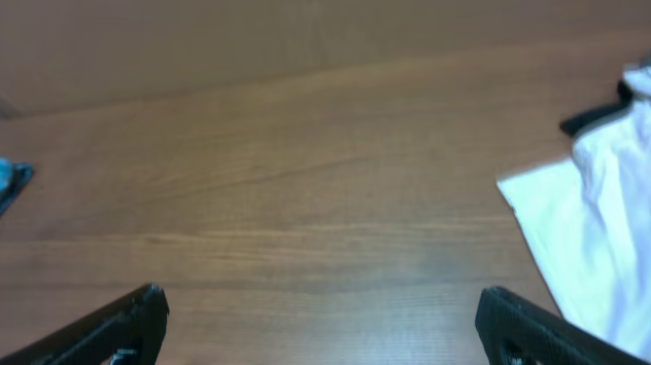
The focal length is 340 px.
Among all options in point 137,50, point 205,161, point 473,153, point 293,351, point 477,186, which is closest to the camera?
point 293,351

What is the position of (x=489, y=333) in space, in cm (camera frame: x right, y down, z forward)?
(4.4, 4.1, 9.0)

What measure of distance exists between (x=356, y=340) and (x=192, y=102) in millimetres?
588

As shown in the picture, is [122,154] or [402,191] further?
[122,154]

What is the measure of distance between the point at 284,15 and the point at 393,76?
0.225 m

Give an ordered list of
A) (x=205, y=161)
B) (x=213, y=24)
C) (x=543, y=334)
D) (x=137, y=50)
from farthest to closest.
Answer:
(x=137, y=50) → (x=213, y=24) → (x=205, y=161) → (x=543, y=334)

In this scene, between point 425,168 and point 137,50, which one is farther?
point 137,50

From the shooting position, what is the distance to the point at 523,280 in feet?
1.107

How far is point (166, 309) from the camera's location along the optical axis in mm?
95

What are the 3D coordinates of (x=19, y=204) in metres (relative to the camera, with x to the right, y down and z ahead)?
(-0.563, 0.040, 0.601)

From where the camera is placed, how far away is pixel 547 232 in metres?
0.360

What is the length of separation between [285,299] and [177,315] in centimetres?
13.3

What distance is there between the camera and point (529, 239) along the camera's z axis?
0.361 m

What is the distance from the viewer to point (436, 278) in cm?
35.8

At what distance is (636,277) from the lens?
0.311 meters

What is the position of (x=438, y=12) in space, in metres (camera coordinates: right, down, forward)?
(0.194, -0.292, 0.572)

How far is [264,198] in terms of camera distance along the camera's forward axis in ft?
1.583

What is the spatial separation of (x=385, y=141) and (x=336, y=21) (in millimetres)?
255

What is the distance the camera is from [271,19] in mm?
600

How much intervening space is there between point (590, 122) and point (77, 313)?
69.5cm

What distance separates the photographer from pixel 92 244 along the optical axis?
496 mm

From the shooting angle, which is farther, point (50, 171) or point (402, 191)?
point (50, 171)

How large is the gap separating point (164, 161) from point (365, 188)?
369 millimetres
